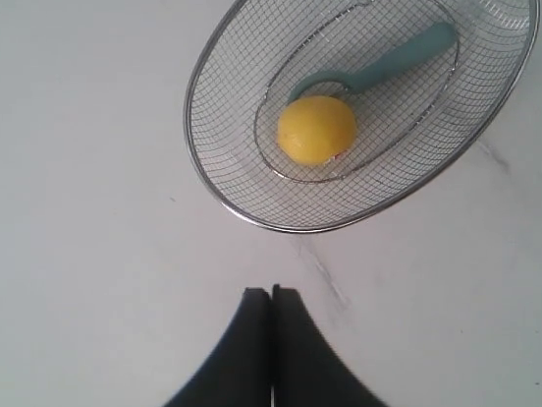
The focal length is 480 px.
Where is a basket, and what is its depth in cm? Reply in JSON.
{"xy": [209, 166], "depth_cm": 41.5}
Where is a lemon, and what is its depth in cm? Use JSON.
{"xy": [317, 129], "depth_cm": 38.8}
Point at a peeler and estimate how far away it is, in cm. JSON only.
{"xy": [393, 64], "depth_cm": 41.8}
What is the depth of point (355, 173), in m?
0.434
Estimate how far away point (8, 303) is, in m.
0.466
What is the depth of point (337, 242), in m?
0.428
